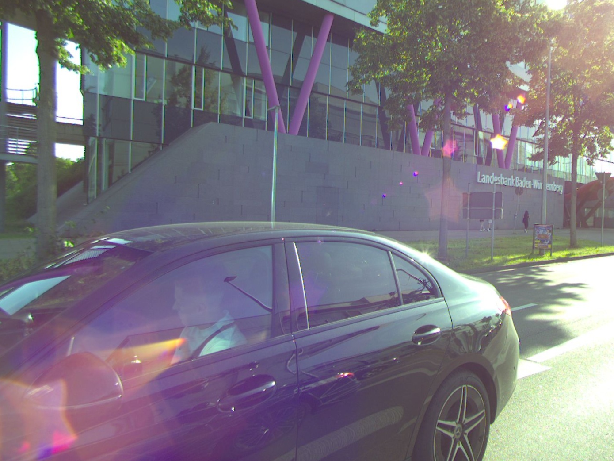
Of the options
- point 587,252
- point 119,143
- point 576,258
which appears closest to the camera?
point 576,258

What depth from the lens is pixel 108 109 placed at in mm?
20120

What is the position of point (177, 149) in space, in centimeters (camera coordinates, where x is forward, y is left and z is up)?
(1944, 552, 339)

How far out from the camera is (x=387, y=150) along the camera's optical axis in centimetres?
2670

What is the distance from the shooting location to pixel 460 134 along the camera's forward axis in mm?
33421

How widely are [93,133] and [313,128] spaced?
1145 centimetres

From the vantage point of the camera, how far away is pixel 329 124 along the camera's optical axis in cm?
2643

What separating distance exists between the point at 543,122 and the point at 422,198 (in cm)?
1053

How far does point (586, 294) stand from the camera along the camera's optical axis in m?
8.13

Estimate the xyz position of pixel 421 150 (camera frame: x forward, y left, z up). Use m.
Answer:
(28.68, -7.64, 5.16)

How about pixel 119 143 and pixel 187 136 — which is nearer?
pixel 187 136

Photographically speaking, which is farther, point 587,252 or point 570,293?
point 587,252

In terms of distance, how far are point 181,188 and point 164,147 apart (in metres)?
2.92

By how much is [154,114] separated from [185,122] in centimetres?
143

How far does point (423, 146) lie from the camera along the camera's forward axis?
29.2 meters

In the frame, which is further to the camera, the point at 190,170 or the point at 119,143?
the point at 119,143

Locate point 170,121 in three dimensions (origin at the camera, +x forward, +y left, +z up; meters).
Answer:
(21.47, 6.47, 5.03)

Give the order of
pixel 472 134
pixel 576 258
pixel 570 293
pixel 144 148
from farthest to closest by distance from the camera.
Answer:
1. pixel 472 134
2. pixel 144 148
3. pixel 576 258
4. pixel 570 293

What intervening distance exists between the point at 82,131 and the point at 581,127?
2214 cm

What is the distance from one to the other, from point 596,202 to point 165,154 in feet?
168

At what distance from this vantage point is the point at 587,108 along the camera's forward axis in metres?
16.9

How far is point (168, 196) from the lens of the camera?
19347 millimetres

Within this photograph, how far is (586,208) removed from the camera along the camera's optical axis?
166 feet
